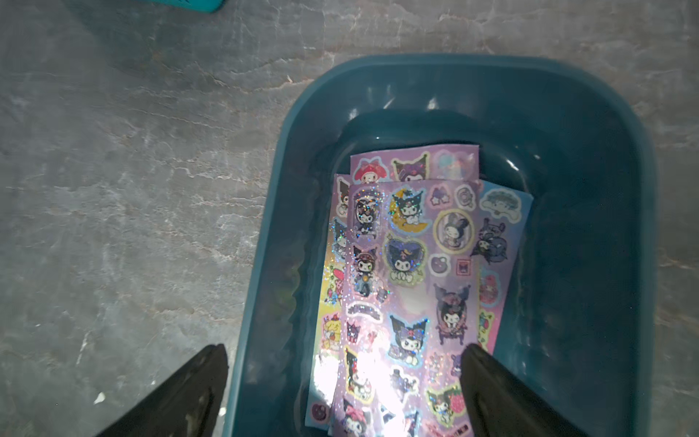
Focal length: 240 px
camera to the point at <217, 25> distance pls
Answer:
~9.2 in
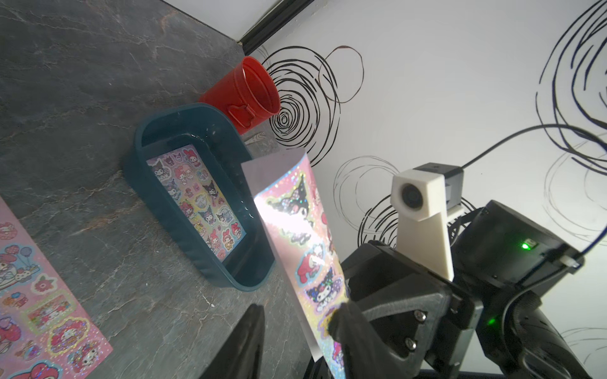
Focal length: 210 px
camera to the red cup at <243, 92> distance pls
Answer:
~13.0 in
